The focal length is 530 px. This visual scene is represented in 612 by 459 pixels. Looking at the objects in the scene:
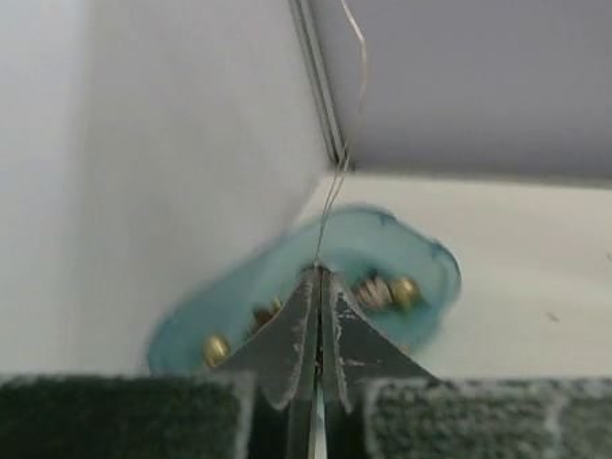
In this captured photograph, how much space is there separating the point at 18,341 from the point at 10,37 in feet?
0.912

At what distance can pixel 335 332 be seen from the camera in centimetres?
9.9

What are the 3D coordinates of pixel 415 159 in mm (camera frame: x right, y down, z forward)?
(208, -132, 992)

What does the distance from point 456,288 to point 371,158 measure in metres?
0.469

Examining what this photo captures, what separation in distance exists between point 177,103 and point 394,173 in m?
0.467

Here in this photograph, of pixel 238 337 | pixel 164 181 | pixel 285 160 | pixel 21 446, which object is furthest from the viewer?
pixel 285 160

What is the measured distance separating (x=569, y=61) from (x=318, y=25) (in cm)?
40.6

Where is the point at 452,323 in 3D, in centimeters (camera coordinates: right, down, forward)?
(18.8, 12.0, 67.3)

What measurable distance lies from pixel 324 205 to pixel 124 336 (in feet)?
1.374

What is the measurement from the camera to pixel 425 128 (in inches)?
37.01

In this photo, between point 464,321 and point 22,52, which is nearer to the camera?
point 22,52

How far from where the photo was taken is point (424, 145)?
37.98 inches

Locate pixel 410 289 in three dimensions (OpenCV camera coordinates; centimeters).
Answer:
(13.9, 8.0, 70.0)

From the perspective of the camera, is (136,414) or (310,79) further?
(310,79)

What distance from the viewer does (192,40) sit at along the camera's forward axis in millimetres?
675

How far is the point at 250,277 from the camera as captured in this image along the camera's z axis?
29.44 inches

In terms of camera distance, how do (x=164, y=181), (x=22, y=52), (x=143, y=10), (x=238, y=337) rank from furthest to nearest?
(x=238, y=337) > (x=164, y=181) > (x=143, y=10) > (x=22, y=52)

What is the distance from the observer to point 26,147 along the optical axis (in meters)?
0.497

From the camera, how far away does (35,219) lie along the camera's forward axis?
1.683 ft

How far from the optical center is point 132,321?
0.635 m

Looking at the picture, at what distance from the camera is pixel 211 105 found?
2.372 ft

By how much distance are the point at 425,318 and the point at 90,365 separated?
1.302 feet

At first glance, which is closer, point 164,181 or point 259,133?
point 164,181
